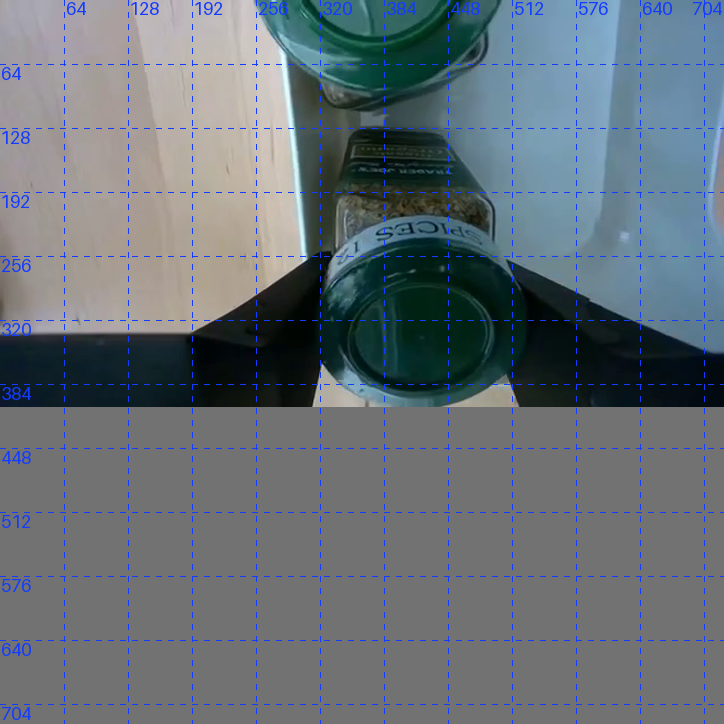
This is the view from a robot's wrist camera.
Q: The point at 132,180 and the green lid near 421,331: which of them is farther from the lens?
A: the point at 132,180
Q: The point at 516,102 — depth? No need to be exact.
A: 163 millimeters
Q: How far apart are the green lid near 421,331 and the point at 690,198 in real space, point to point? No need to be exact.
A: 178 millimeters
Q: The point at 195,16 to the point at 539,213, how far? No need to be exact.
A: 183 millimeters
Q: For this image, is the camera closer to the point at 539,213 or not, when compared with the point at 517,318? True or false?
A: false
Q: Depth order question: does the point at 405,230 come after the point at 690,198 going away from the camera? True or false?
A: false
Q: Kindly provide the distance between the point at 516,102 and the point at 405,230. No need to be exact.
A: 119 millimeters
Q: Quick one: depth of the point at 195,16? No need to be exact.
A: 162 millimeters
